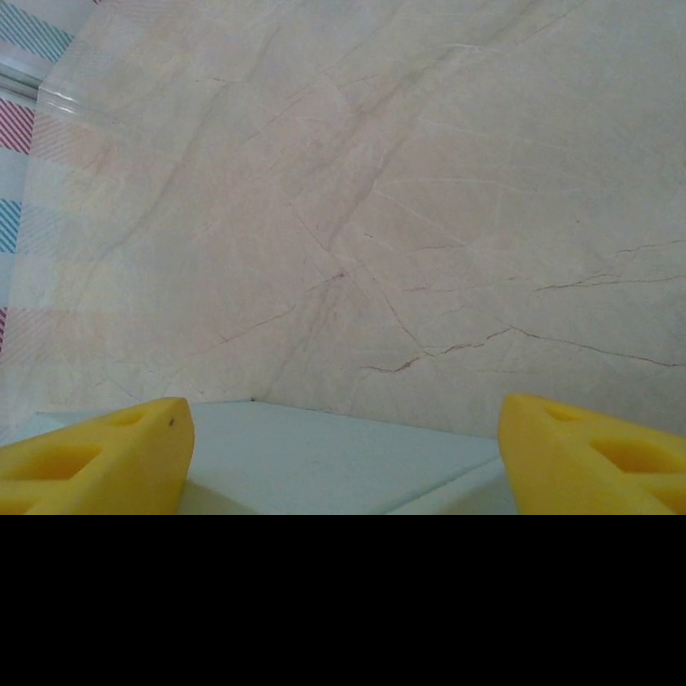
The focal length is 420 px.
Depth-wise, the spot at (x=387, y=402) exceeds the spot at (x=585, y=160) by 0.04 m.
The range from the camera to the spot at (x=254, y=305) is 0.24 m.
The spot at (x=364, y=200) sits 0.20 m from the camera.
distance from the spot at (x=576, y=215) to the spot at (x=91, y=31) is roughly 0.64 m
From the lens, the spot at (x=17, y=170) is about 0.69 m away.
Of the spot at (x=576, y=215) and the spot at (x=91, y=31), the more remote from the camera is the spot at (x=91, y=31).
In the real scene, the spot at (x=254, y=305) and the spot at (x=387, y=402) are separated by 0.10 m, point to point.
